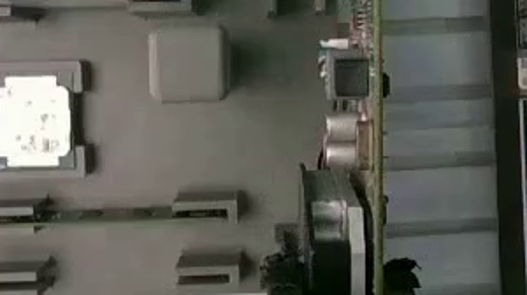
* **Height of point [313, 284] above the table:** 10.5 inches
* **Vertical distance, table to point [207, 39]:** 5.7 inches
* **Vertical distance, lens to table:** 15.8 inches
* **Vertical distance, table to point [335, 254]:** 10.6 inches
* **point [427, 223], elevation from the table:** 0.0 inches
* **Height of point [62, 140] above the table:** 0.9 inches
